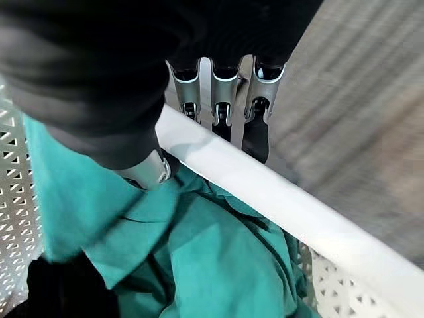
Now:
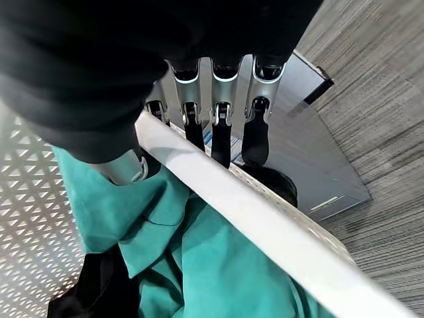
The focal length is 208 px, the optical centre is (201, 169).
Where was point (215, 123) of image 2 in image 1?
on the gripper
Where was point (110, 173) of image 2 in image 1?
on the gripper
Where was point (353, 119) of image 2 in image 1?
[275, 112]
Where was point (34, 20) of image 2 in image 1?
on the gripper
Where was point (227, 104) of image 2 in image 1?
on the gripper
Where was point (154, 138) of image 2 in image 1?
moved
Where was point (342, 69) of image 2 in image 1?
hidden
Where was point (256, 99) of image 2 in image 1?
on the gripper
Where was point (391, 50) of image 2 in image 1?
hidden
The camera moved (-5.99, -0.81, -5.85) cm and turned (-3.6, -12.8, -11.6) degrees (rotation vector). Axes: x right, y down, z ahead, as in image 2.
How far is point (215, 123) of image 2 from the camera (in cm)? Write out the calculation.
Same point in image 1: it moves with the camera, so can't triangulate
Depth ≈ 13.9 cm
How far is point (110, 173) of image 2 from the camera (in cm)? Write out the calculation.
Same point in image 1: it moves with the camera, so can't triangulate
Depth ≈ 8.1 cm
